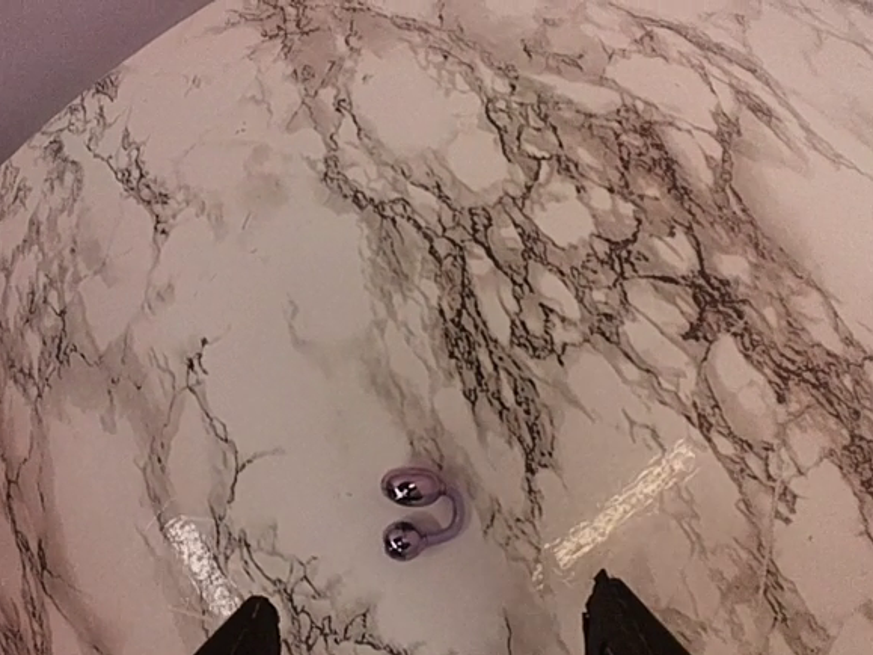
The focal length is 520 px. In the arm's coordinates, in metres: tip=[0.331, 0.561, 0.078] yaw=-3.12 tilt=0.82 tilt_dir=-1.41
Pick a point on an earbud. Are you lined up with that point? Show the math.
Earbud: pixel (407, 486)
Where the gripper would land if lowered vertically: (450, 593)
Offset right in the picture ≈ -0.011 m
Offset up in the picture ≈ 0.032 m
Picture right, in the arm's axes = (cos(yaw), sin(yaw)) = (cos(-3.12), sin(-3.12)) = (-1.000, -0.022)
Picture up, in the arm's axes = (-sin(yaw), cos(yaw)) = (0.022, -1.000)
Move = offset right × picture right + offset up × picture up = -0.011 × (-1.000, -0.022) + 0.032 × (0.022, -1.000) = (0.012, -0.032) m
Target = tip + move = (0.331, 0.561) + (0.012, -0.032) = (0.343, 0.529) m
Length of the move = √(0.012² + (-0.032)²) = 0.034 m
Lined up (within 0.02 m)? 0.034 ≥ 0.02, so no
